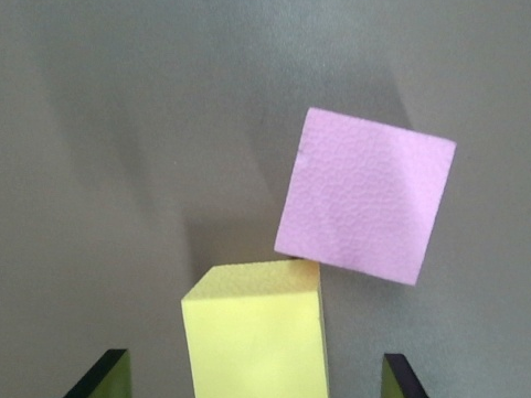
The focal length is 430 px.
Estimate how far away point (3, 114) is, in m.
0.243
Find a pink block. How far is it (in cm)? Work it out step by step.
Pixel: (367, 181)
Edges: (347, 268), (382, 124)
Apparent size = √((382 − 347)² + (268 − 124)²) = 148 px
Real size ≈ 5.9 cm
Depth = focal length × real size ÷ apparent size = 430 × 5.9 ÷ 148 = 17.1 cm
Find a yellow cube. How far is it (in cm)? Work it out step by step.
Pixel: (252, 315)
Edges: (189, 354), (323, 343)
Apparent size = √((323 − 189)² + (354 − 343)²) = 134 px
Real size ≈ 5.9 cm
Depth = focal length × real size ÷ apparent size = 430 × 5.9 ÷ 134 = 18.9 cm
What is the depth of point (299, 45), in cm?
22.6
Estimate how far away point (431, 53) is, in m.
0.221
